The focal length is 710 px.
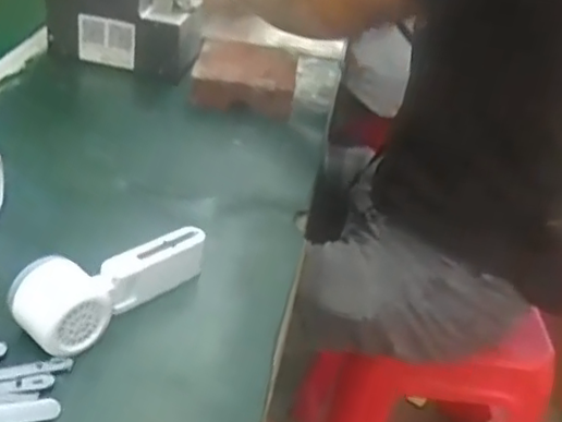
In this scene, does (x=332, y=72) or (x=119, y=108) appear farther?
(x=332, y=72)

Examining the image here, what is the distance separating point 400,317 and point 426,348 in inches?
2.43

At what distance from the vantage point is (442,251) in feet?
2.864

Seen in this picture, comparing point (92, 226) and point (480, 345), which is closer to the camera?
point (92, 226)

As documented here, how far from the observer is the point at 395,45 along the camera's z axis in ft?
5.070

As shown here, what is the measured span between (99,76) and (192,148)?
0.259 metres

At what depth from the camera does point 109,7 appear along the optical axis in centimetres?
91.0

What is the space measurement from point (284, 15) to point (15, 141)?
439 millimetres

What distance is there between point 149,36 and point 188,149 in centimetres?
23.7

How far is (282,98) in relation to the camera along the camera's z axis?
35.32 inches

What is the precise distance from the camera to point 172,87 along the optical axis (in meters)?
0.936

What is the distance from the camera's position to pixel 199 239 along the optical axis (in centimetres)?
59.9

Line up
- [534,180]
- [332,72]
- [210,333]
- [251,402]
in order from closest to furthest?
[251,402] → [210,333] → [534,180] → [332,72]

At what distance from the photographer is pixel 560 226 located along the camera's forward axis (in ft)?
3.015

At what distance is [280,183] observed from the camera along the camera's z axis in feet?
2.461

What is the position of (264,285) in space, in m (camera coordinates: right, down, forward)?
(-0.015, 0.064, 0.614)

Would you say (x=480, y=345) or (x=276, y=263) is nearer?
(x=276, y=263)

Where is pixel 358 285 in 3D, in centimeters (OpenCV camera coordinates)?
(9.8, 9.3, 89.8)

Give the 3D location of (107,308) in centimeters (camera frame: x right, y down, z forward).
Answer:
(-12.6, 7.0, 50.8)

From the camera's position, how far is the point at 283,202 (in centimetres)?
71.5

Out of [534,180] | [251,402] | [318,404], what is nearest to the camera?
[251,402]

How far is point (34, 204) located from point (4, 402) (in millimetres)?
296

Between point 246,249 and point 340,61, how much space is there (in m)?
0.569
